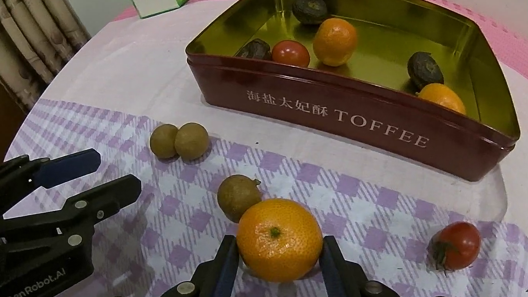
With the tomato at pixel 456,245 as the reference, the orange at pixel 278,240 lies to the left in the picture.
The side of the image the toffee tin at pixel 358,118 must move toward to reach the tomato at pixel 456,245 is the right.
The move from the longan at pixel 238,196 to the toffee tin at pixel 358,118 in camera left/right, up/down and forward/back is 2.7 in to the right, 1.8 in up and 0.4 in forward.
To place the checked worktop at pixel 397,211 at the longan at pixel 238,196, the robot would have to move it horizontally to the left in the image.
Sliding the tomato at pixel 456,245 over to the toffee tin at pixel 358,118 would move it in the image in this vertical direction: up.
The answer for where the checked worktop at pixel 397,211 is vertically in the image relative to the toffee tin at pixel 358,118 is down.
